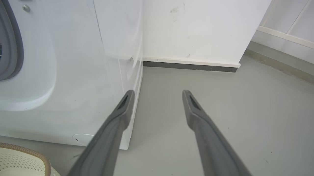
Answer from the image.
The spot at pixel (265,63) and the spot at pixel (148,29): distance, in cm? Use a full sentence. The spot at pixel (265,63) and the spot at pixel (148,29) sit about 104.2 cm from each other.
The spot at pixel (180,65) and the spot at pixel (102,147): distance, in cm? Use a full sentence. The spot at pixel (180,65) and the spot at pixel (102,147) sit about 84.5 cm from each other.
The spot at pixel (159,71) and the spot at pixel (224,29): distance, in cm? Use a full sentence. The spot at pixel (159,71) and the spot at pixel (224,29) sit about 46.2 cm from each other.
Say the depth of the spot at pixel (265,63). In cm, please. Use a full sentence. The spot at pixel (265,63) has a depth from the camera of 99.3 cm.
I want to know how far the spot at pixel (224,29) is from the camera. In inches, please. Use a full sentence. Looking through the camera, the spot at pixel (224,29) is about 27.1 in away.
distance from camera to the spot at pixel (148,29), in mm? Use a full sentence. The distance between the lens and the spot at pixel (148,29) is 721 mm.
